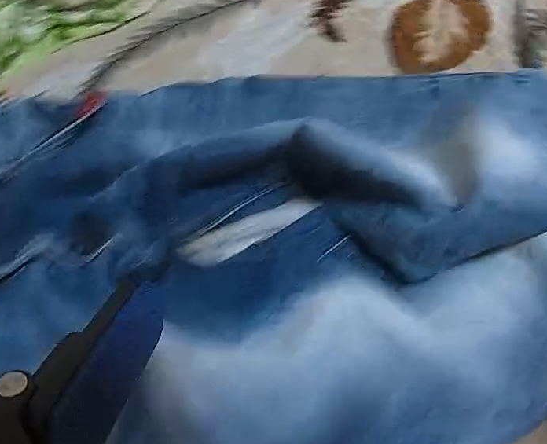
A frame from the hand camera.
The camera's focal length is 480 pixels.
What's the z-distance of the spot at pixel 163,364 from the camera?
18.9 cm

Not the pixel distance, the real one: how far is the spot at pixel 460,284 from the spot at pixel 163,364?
16.5 cm

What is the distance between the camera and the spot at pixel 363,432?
18.5 cm

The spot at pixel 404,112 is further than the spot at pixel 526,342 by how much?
9.0 cm

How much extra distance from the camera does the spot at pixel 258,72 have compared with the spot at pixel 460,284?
13.7 cm

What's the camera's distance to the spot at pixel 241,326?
20.2 cm

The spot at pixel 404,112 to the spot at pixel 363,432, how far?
21.7 cm

